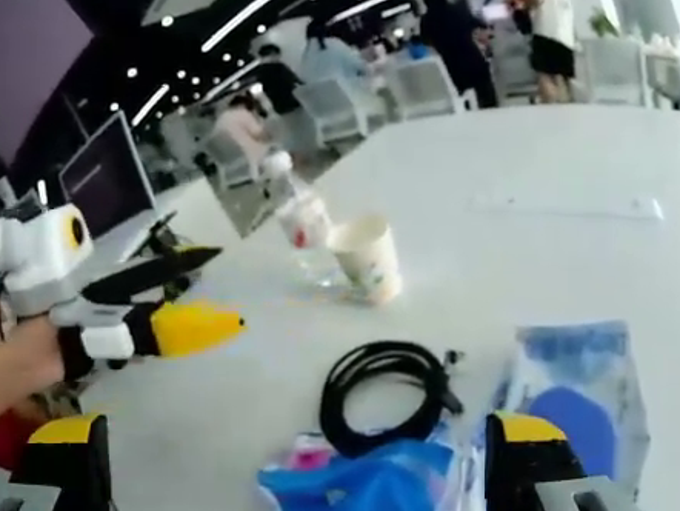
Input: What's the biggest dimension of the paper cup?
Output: Maybe 9.4 centimetres.
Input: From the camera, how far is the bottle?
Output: Its depth is about 36.0 centimetres.
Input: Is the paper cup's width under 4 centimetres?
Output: no
